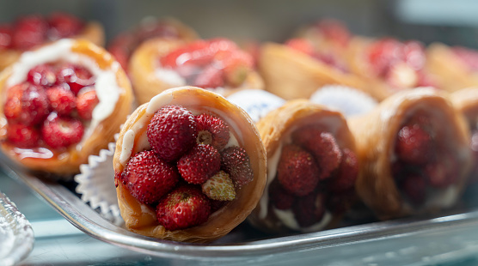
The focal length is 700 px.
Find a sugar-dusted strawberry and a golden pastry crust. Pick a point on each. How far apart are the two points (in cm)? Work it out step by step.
Sugar-dusted strawberry: pixel (172, 132), depth: about 23.2 cm
Golden pastry crust: pixel (225, 214), depth: about 24.9 cm
Difference in the image plane: about 3.4 cm
Depth difference = 24.9 - 23.2 = 1.7 cm
Total distance = sqrt(difference in the image plane^2 + depth difference^2) = sqrt(3.4^2 + 1.7^2) = 3.8 cm
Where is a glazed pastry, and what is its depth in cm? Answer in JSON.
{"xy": [187, 166], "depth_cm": 23.3}
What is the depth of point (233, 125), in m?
0.246
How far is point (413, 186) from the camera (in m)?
0.309
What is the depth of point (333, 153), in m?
0.275
